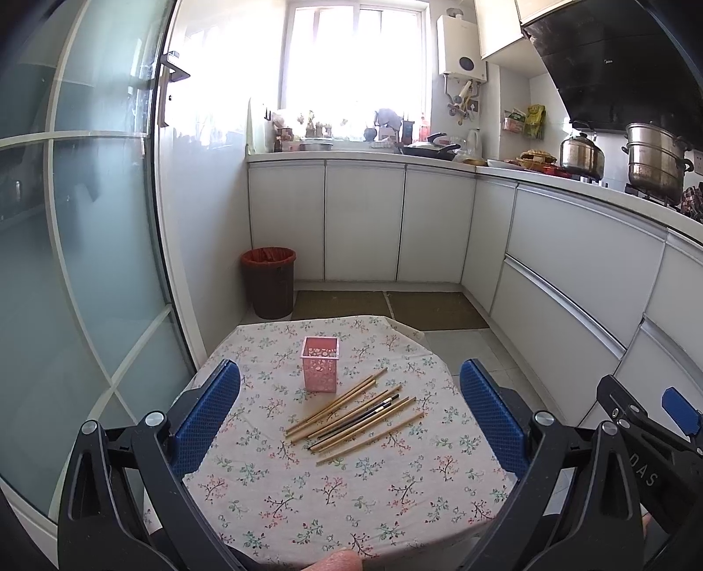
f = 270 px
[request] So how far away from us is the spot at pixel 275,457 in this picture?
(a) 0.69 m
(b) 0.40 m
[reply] b
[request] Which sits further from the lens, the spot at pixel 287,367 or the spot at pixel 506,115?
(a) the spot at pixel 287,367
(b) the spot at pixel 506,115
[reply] b
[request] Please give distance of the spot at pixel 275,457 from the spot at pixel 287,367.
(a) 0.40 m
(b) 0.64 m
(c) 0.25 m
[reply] c
